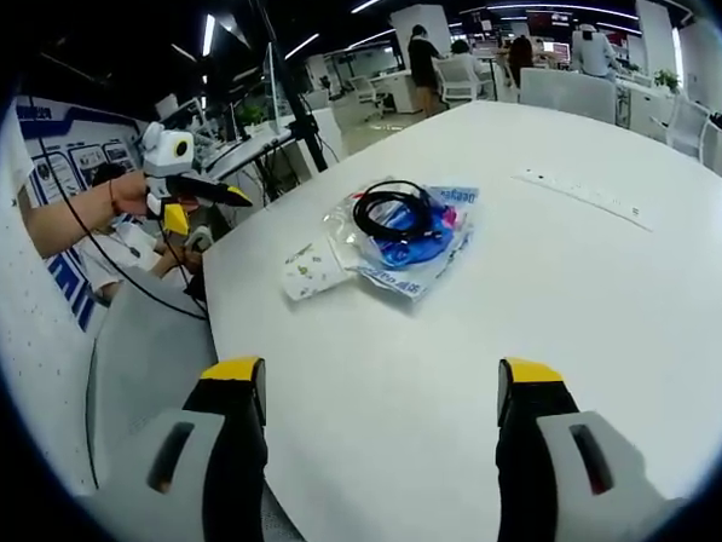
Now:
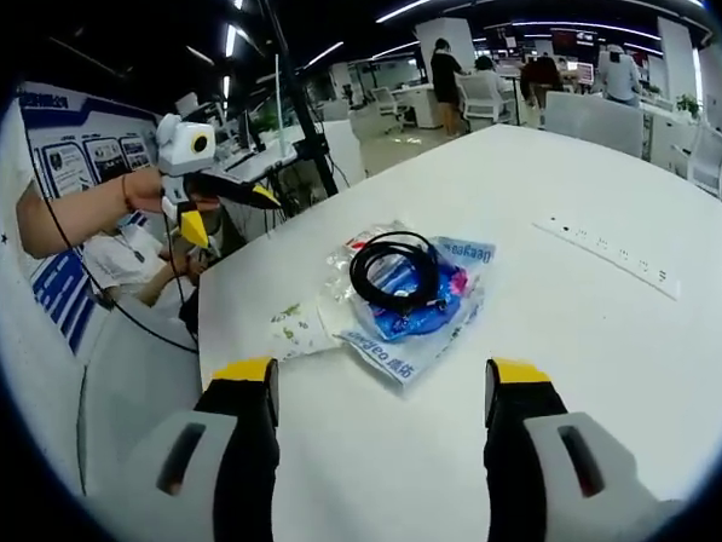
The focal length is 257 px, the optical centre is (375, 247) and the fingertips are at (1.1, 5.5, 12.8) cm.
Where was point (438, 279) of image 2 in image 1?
[432, 216]
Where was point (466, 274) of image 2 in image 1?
[455, 210]
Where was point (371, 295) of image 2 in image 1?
[375, 231]
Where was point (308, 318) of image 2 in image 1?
[321, 253]
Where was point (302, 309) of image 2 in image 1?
[315, 246]
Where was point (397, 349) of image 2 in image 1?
[402, 274]
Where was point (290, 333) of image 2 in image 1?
[305, 269]
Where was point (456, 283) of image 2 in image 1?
[447, 219]
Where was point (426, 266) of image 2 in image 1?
[420, 209]
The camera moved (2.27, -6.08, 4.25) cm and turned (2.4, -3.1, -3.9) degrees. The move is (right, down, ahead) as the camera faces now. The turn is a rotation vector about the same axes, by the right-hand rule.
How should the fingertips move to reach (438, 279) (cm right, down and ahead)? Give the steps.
Same point in image 1: (432, 216)
Lens distortion: small
Corrected for the turn = (432, 216) rotated by (-2.4, 3.1, 3.9) degrees = (448, 231)
Shift in y = 231 - 279 = -48 px
Pixels from centre = 231 - 247 = -16 px
Depth = (focal length * move down - pixels from centre * move ahead) / shift = (257 * (-6.08) - (-16) * 4.25) / (-48) = (-1562.56 - (-68)) / (-48) = -1494.56 / (-48) = 31.1 cm
Right of the camera ≈ 7.8 cm
Down from the camera ≈ 3.9 cm
From the fingertips = (right, down, depth) - fingertips = (7.8, 3.9, 31.1) - (1.1, 5.5, 12.8) = (6.7, -1.6, 18.3) cm
Would the fingertips close on that exact spot? no
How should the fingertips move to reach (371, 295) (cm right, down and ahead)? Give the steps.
Same point in image 1: (375, 231)
Lens distortion: small
Corrected for the turn = (375, 231) rotated by (-2.4, 3.1, 3.9) degrees = (390, 242)
Shift in y = 242 - 295 = -53 px
Pixels from centre = 242 - 247 = -5 px
Depth = (focal length * move down - pixels from centre * move ahead) / shift = (257 * (-6.08) - (-5) * 4.25) / (-53) = (-1562.56 - (-21.25)) / (-53) = -1541.31 / (-53) = 29.1 cm
Right of the camera ≈ -0.5 cm
Down from the camera ≈ 5.6 cm
From the fingertips = (right, down, depth) - fingertips = (-0.5, 5.6, 29.1) - (1.1, 5.5, 12.8) = (-1.6, 0.1, 16.3) cm
Would the fingertips close on that exact spot? no
